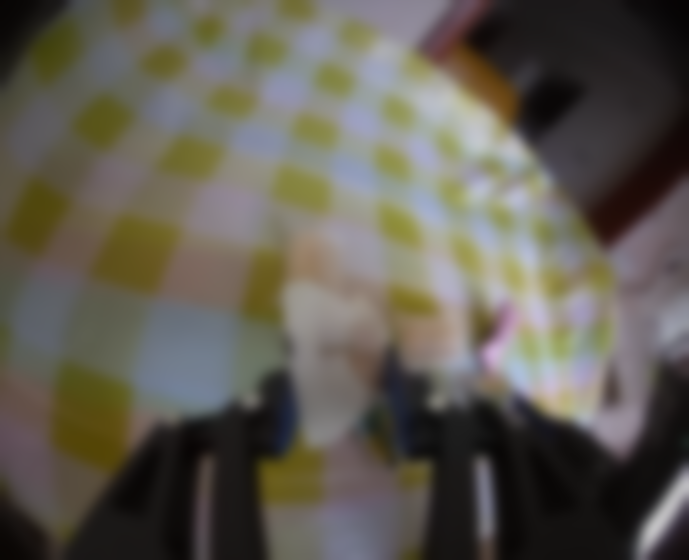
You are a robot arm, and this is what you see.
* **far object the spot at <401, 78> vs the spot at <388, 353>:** spot at <401, 78>
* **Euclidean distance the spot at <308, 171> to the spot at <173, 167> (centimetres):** 13.4
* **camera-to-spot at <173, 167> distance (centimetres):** 17.8
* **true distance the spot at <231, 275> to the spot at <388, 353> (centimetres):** 11.5
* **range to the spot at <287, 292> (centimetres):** 10.0
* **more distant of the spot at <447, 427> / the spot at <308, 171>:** spot at <308, 171>
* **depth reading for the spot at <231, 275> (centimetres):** 16.4
